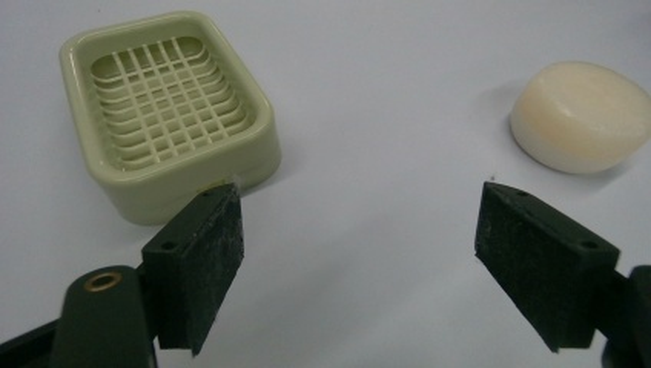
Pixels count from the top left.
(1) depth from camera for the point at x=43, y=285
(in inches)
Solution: Depth: 5.6 inches.
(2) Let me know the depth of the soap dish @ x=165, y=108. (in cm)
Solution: 18.8 centimeters or so.
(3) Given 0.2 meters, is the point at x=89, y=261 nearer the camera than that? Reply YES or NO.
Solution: YES
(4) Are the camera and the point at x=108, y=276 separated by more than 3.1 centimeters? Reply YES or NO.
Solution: YES
